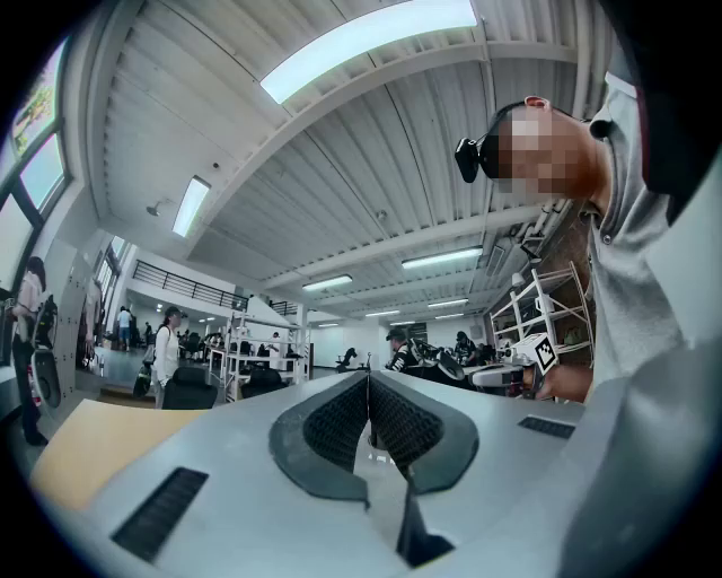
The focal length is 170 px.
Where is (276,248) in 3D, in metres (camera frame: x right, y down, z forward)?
(-1.527, -0.705, 2.703)

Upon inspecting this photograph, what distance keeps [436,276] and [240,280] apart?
15.375 feet

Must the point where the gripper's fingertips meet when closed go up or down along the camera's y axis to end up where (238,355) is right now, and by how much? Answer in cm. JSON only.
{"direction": "down", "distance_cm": 119.4}

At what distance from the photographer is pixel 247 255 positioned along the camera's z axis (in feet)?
9.271

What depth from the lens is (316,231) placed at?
2380 millimetres

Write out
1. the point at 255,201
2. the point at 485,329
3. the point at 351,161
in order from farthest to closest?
the point at 485,329 → the point at 255,201 → the point at 351,161

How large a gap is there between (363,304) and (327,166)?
3992mm

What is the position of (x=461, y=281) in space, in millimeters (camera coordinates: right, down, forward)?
(2450, -211, 4035)

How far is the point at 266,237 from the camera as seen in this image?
2.395 meters

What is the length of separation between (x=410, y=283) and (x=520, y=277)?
247.4cm

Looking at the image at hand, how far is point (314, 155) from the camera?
4.286ft

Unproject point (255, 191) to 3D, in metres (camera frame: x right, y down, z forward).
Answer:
(-1.257, -1.124, 1.592)

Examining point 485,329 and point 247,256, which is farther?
point 485,329

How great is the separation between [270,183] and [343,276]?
190.2cm

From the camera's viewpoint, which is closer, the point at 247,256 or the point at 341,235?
the point at 341,235

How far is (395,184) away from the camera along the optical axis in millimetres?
1670

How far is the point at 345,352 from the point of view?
5.084 meters

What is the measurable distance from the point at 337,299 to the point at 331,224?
112.26 inches

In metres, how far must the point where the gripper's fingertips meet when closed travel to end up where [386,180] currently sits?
1.943

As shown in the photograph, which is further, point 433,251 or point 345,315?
point 345,315

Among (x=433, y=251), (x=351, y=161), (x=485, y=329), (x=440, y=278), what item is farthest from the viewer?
(x=485, y=329)

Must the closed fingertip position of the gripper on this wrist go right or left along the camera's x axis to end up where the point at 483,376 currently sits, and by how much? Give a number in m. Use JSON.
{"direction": "right", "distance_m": 0.200}

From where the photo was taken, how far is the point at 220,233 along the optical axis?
2.091 m

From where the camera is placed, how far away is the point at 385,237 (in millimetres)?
2545

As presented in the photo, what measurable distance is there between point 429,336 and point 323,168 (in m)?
5.407

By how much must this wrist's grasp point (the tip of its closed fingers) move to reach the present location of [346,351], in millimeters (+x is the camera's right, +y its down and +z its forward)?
(-593, 1849, 4957)

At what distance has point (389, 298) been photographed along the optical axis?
4974mm
